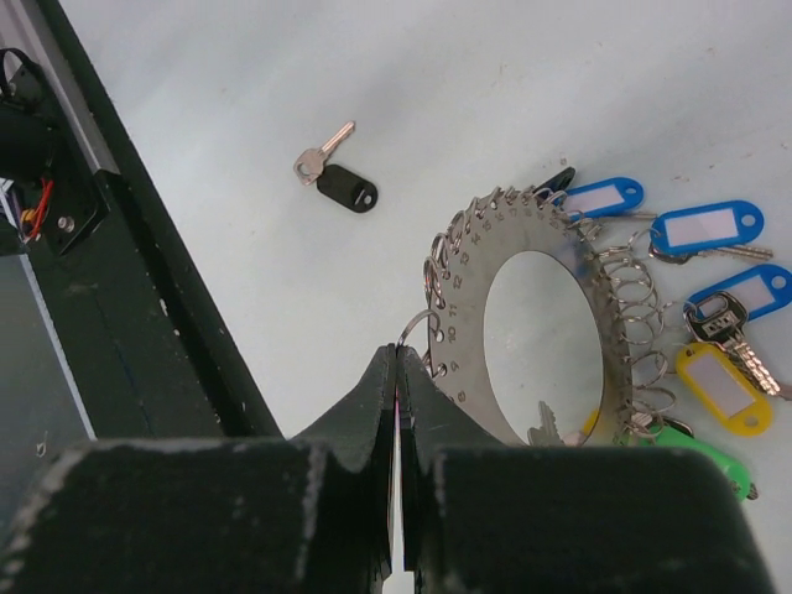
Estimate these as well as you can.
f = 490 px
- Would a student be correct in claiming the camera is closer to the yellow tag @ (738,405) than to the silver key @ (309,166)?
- Yes.
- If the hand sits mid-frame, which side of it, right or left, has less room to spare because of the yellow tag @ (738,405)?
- Right.
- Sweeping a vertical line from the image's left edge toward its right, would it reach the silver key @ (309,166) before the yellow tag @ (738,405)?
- Yes.
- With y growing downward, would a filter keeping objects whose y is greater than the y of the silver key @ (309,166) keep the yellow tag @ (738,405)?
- Yes.
